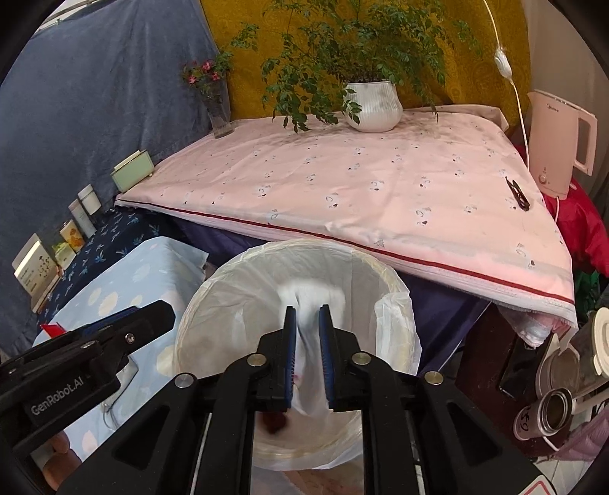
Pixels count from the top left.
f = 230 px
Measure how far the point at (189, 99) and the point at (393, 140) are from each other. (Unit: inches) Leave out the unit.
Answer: 41.5
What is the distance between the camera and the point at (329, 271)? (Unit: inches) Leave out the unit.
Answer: 12.3
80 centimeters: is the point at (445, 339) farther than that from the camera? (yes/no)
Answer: no
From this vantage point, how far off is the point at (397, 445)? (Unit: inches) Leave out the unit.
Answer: 1.6
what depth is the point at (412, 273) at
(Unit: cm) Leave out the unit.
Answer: 23.6
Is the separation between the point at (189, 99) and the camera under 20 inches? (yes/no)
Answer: no
